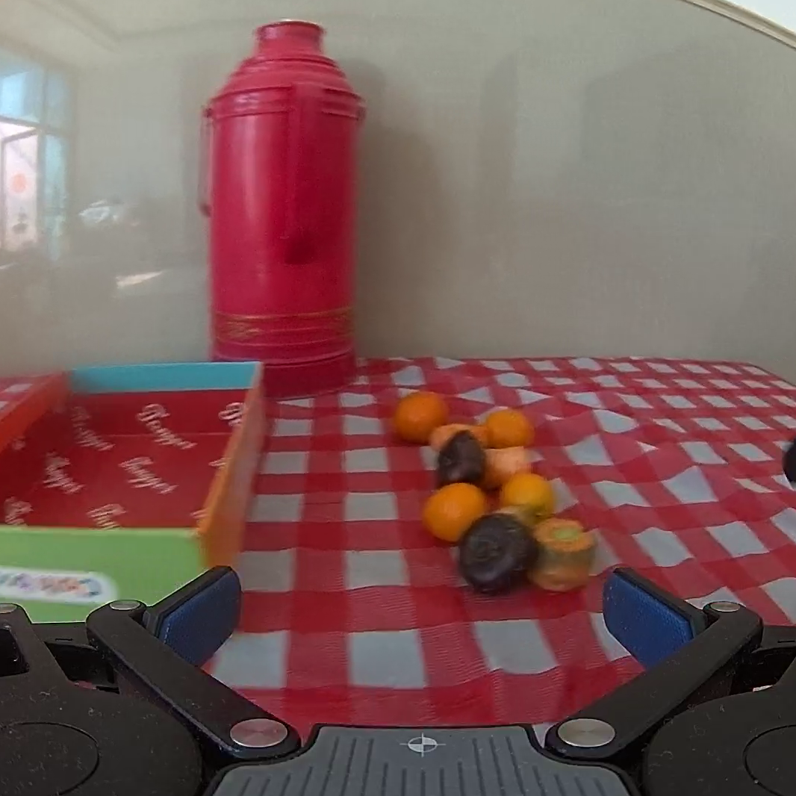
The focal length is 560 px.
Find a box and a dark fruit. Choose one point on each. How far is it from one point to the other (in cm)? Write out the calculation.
Box: at (110, 486), depth: about 32.7 cm
Dark fruit: at (496, 553), depth: about 25.2 cm
Difference across the image: about 24.1 cm
Depth difference = 32.7 - 25.2 = 7.5 cm
Total distance = sqrt(difference across the image^2 + depth difference^2) = sqrt(24.1^2 + 7.5^2) = 25.2 cm
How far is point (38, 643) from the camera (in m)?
0.071
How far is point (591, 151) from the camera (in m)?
0.605
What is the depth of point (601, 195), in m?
0.628
